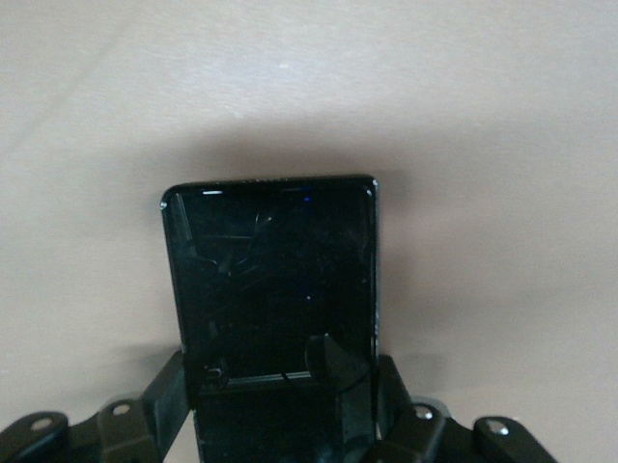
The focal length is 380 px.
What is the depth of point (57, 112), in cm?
12.0
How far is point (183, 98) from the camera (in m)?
0.12
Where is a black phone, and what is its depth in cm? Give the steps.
Pixel: (273, 258)
Opposite edges: (179, 319), (377, 319)
Span in the image = 377 - 179 = 198 px
Real span: about 6.7 cm
Distance from the camera = focal length * real span / span in the image = 380 * 6.7 / 198 = 12.9 cm
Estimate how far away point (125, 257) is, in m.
0.13
